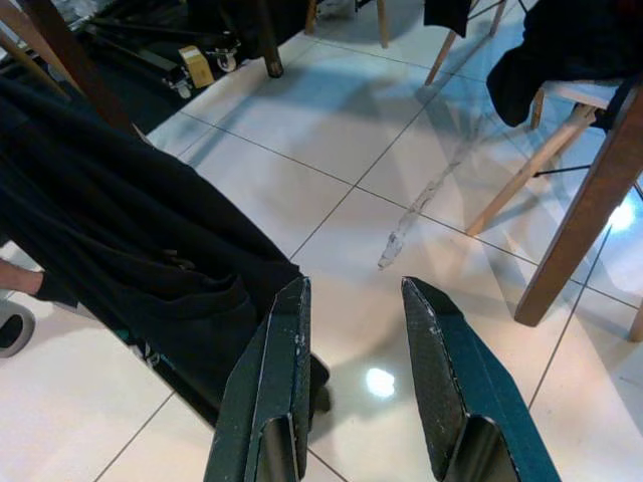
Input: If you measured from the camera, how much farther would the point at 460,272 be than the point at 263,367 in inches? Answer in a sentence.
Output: The point at 460,272 is farther from the camera than the point at 263,367 by 31.5 inches.
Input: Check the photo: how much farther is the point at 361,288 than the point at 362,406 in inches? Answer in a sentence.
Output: The additional distance from the camera to the point at 361,288, beyond the point at 362,406, is 5.6 inches.
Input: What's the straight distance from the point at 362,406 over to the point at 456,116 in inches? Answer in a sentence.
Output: A string stretched from the point at 362,406 to the point at 456,116 would measure 33.1 inches.
